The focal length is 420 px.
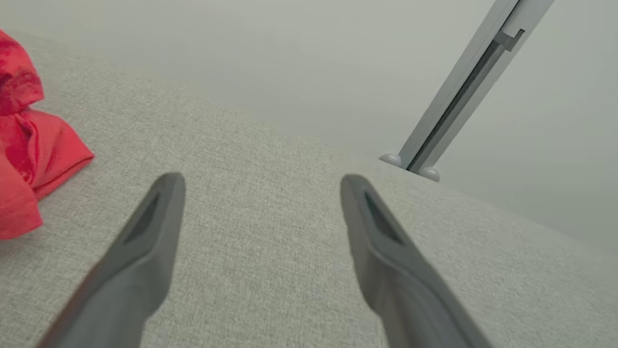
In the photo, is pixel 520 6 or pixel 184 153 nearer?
pixel 184 153

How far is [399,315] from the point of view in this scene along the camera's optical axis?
7.3 centimetres

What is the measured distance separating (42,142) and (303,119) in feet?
1.725

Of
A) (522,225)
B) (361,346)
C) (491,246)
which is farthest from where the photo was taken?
(522,225)

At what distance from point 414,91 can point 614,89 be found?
307 mm

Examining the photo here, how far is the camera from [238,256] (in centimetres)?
24.6

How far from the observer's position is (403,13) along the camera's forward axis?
622 millimetres

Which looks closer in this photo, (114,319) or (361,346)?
(114,319)

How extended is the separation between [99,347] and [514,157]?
794 mm

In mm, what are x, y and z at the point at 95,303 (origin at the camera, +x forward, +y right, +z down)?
(68, -36, 22)

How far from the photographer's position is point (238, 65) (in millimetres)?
676

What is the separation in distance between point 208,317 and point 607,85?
2.372 feet

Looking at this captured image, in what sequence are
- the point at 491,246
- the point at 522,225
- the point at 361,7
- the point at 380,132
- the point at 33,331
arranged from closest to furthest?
1. the point at 33,331
2. the point at 491,246
3. the point at 522,225
4. the point at 361,7
5. the point at 380,132

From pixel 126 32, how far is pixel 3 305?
58.7 cm

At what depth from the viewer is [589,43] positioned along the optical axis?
639mm

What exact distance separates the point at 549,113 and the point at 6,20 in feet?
3.019

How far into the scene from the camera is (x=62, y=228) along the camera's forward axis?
21.3 centimetres

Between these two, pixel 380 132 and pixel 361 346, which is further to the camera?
pixel 380 132

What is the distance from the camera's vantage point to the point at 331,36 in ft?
2.110

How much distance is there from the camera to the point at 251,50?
660 millimetres

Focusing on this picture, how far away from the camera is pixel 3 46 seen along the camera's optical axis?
0.213 metres

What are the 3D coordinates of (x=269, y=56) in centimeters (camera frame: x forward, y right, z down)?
(66.5, -6.3, -18.9)

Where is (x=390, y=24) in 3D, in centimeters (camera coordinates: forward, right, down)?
(63.2, 12.2, -22.6)
